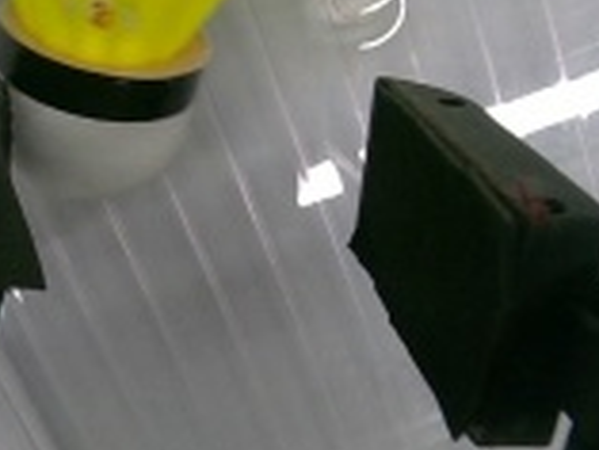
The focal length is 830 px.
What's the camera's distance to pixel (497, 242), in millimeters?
Close to 83 mm.
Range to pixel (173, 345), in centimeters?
13.8 cm or so.
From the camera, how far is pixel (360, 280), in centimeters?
It's roughly 14.1 cm from the lens.
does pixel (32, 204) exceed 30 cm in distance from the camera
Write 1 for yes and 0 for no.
0
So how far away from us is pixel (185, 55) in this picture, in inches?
Depth: 3.8 in.
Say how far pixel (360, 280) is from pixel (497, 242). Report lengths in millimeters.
They're about 59 mm apart.
